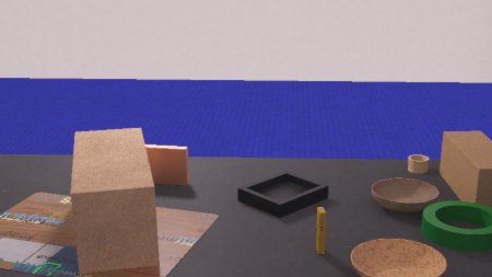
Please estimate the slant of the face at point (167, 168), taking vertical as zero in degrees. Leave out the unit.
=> 0
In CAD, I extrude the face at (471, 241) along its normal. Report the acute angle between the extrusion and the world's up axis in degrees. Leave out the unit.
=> 90
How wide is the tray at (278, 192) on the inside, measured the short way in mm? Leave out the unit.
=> 70
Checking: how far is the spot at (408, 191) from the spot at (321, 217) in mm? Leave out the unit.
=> 240
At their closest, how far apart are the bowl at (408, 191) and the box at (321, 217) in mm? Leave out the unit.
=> 137
